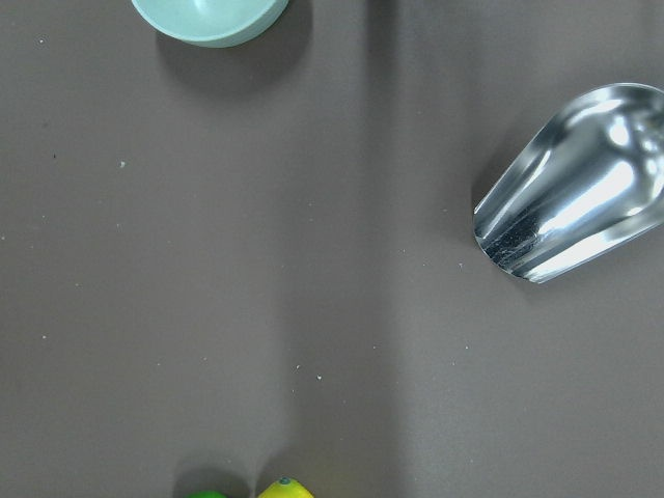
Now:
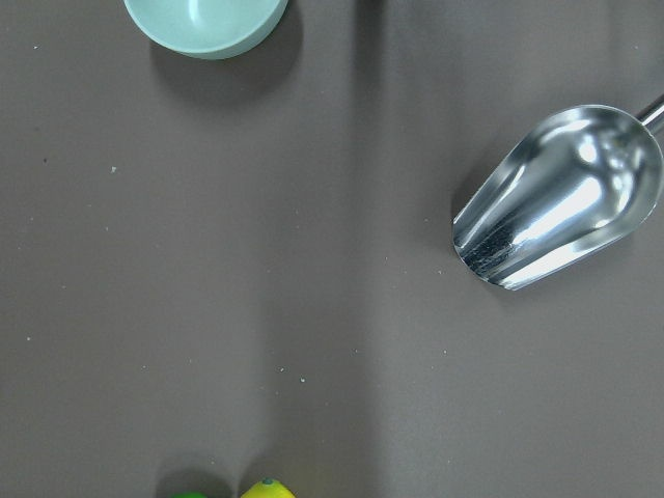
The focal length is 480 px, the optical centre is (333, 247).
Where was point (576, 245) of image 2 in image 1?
[607, 234]
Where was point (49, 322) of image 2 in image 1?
[63, 320]
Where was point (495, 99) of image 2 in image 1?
[517, 80]
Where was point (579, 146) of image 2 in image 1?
[609, 128]
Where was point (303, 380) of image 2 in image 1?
[320, 377]
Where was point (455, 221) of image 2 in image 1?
[477, 211]
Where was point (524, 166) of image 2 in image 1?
[550, 150]
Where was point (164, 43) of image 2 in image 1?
[169, 32]
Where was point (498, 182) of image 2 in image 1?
[522, 167]
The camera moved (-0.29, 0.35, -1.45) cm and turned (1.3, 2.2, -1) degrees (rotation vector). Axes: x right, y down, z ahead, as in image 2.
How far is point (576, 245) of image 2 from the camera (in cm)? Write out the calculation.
Same point in image 1: (607, 234)
Lens distortion: small
Corrected for the turn = (607, 234) rotated by (-1.3, -2.2, 1) degrees = (583, 250)
Disparity in x = 583 - 576 = 7 px, too small to triangulate
Depth by eye ~ 34.7 cm
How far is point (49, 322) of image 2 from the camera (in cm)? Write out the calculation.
Same point in image 1: (63, 320)
Lens distortion: small
Corrected for the turn = (63, 320) rotated by (-1.3, -2.2, 1) degrees = (36, 328)
Disparity in x = 36 - 49 = -13 px
Pixels from centre = 36 - 333 = -297 px
Depth = (focal length * move right - pixels from centre * move ahead) / disparity = (480 * (-0.29) - (-297) * (-1.45)) / (-13) = (-139.2 - 430.65) / (-13) = -569.85 / (-13) = 43.8 cm
